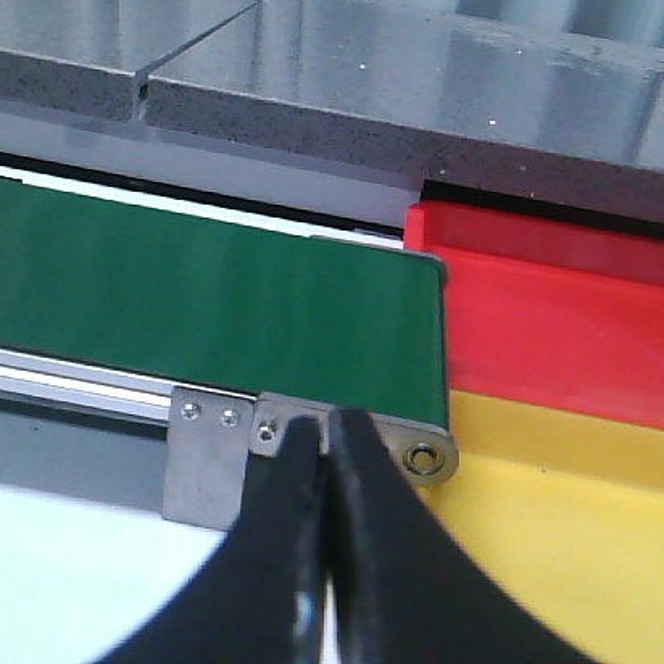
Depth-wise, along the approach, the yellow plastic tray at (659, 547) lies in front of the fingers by 19.7 centimetres.
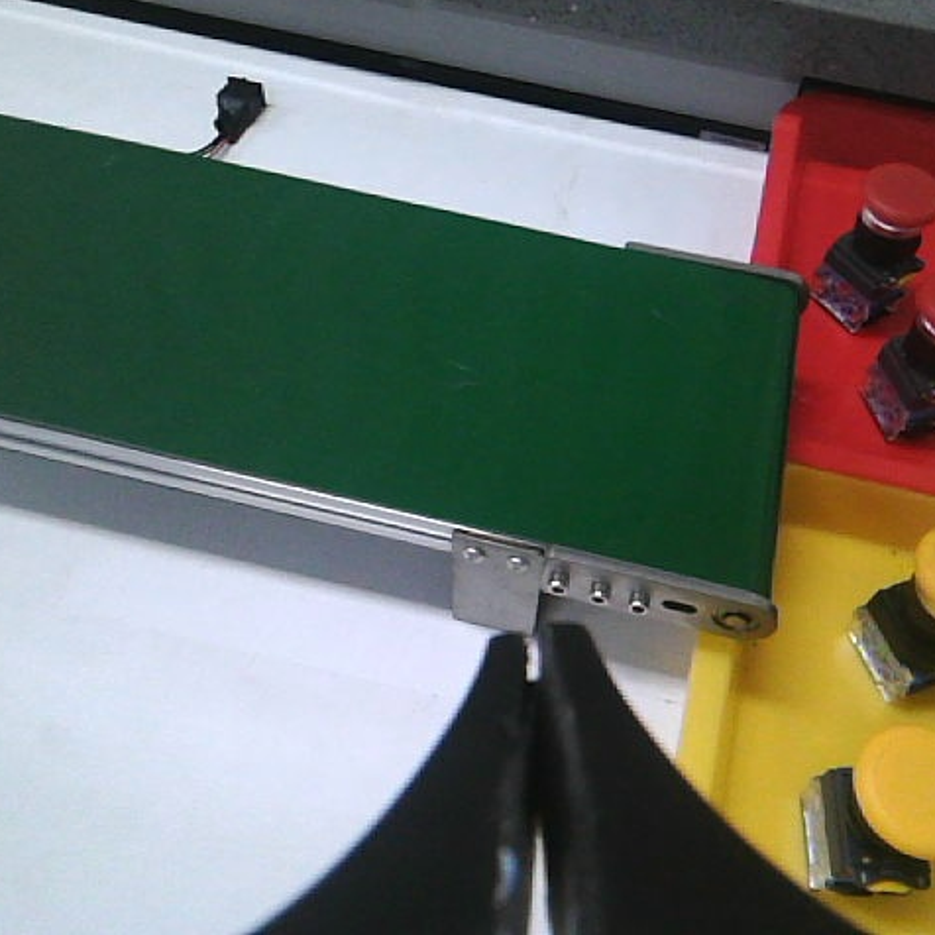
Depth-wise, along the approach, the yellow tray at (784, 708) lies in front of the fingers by 21.5 centimetres.
